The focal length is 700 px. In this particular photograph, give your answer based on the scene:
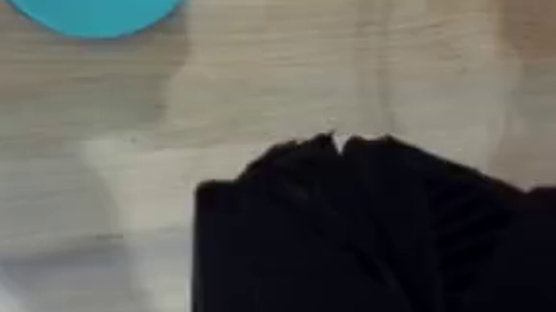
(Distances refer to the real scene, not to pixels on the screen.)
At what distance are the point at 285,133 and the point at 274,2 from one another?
7.8 centimetres

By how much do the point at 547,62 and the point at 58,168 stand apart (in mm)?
336

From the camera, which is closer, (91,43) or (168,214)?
(91,43)

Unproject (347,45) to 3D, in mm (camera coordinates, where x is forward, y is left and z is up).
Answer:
(415, -40, 65)

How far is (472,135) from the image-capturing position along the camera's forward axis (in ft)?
1.606

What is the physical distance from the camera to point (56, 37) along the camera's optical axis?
0.329 m

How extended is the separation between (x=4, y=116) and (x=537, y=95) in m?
0.357

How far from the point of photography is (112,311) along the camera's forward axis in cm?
39.8

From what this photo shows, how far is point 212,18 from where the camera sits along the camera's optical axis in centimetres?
36.7

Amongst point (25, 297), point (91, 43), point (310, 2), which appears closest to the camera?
point (91, 43)

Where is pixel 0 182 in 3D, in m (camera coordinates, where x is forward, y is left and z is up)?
(0.339, 0.139, -0.014)

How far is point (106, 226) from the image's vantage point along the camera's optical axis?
37.8cm

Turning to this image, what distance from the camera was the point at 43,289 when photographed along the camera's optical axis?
0.371m

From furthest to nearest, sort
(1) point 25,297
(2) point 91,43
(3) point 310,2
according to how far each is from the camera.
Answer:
(3) point 310,2 > (1) point 25,297 > (2) point 91,43

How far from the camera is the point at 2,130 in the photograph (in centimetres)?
33.1

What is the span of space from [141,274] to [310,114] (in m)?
0.135

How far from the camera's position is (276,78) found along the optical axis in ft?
1.308

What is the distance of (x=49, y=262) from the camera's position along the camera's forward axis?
368mm

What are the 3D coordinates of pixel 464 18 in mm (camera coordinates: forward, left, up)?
(451, -115, 86)

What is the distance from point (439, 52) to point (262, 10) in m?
0.130

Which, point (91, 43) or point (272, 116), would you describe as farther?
point (272, 116)

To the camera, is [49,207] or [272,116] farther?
[272,116]

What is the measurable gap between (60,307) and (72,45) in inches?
5.77
